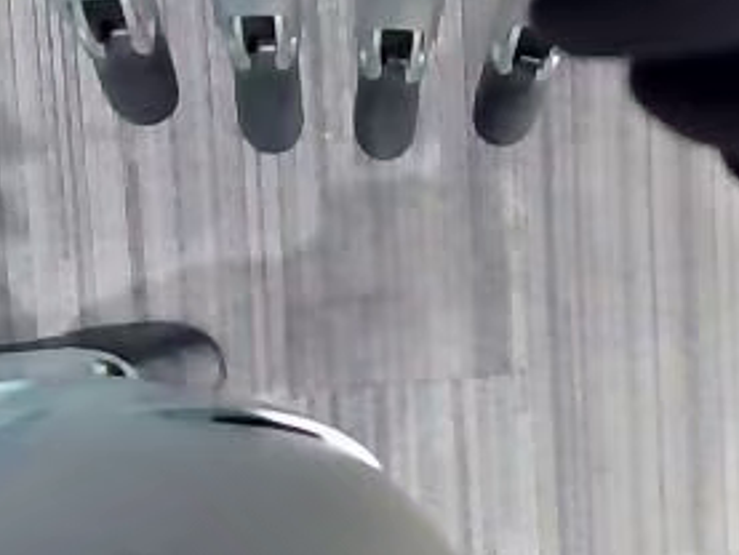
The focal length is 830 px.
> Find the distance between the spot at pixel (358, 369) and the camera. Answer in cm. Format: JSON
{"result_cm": 62.9}
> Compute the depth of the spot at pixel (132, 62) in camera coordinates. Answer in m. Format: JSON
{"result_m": 0.153}
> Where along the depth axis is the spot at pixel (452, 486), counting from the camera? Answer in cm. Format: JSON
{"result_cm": 65.2}
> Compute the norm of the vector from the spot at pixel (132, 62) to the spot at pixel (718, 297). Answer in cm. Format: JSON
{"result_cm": 65.5}
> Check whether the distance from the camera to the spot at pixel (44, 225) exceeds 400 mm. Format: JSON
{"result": true}
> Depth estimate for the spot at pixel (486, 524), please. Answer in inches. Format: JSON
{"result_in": 26.0}
